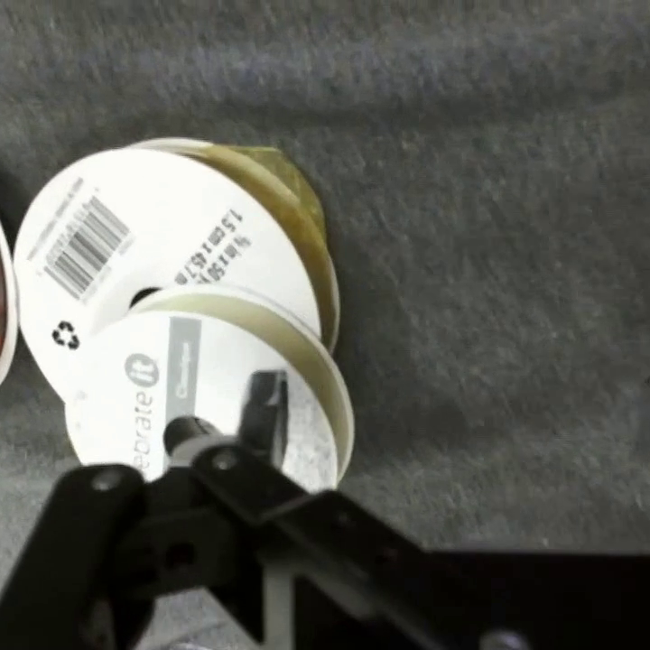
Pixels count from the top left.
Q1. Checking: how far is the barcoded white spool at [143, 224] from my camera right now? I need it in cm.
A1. 17.5 centimetres

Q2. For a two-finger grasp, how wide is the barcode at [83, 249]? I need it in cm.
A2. 1.4 centimetres

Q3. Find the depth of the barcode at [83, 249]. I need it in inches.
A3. 7.2 inches

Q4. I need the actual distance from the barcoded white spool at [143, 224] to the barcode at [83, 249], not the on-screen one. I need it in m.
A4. 0.021 metres

